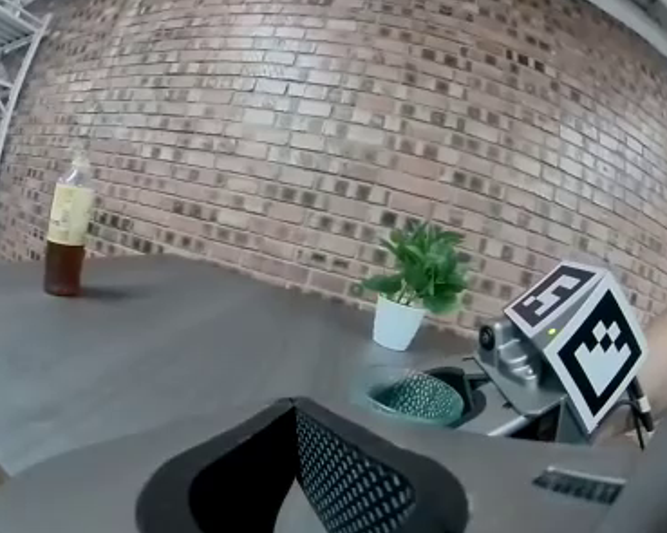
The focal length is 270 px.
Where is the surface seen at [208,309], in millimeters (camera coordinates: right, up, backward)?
(-232, -83, -474)

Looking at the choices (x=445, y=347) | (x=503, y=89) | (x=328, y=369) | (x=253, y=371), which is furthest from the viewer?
(x=503, y=89)

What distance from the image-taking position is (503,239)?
0.819 meters

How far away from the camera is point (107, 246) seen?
0.887 meters

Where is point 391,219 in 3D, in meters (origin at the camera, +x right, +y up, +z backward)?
(0.179, 0.143, -0.831)

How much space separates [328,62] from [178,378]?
0.995 meters

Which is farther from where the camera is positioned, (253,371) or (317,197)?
(317,197)

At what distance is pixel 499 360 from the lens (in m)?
0.173

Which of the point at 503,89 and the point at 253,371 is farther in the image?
the point at 503,89

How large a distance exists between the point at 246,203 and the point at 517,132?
940 mm

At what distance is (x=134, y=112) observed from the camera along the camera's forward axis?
0.840 m

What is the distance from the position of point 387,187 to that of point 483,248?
14.14 inches

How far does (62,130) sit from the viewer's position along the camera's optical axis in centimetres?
86.1

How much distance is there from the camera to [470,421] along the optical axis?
139 mm

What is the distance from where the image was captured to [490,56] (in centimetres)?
77.0

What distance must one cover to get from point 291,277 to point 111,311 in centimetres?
57.0

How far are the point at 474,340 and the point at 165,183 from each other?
3.902ft

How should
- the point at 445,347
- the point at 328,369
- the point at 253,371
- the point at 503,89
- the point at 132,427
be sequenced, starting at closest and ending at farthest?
the point at 132,427, the point at 253,371, the point at 328,369, the point at 445,347, the point at 503,89

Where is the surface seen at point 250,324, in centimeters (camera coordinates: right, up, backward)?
(-14.8, -10.5, -47.0)

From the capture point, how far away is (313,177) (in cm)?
83.2

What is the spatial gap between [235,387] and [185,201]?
79.9 centimetres

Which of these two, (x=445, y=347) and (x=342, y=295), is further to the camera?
(x=342, y=295)

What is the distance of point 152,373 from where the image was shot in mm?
243
